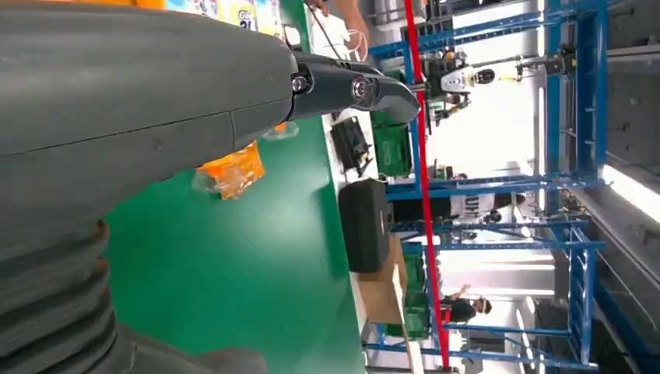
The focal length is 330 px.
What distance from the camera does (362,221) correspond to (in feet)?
3.05

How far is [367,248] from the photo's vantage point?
0.93 m

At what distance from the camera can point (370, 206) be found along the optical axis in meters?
0.93

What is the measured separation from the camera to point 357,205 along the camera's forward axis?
3.047 feet

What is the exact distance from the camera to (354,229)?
93.6 cm

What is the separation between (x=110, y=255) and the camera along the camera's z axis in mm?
333
